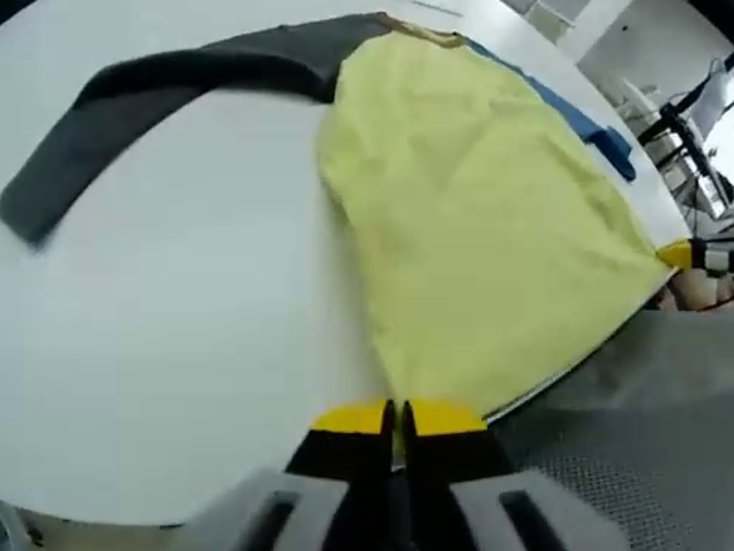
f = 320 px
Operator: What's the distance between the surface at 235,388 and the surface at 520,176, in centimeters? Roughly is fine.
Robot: 26 cm
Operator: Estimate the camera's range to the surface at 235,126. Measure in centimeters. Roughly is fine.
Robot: 18 cm
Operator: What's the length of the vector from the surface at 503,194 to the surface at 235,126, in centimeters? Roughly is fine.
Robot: 20 cm
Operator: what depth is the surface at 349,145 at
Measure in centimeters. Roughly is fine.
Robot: 19 cm
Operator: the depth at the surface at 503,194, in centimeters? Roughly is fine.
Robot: 22 cm
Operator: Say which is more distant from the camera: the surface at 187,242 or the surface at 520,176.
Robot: The surface at 520,176
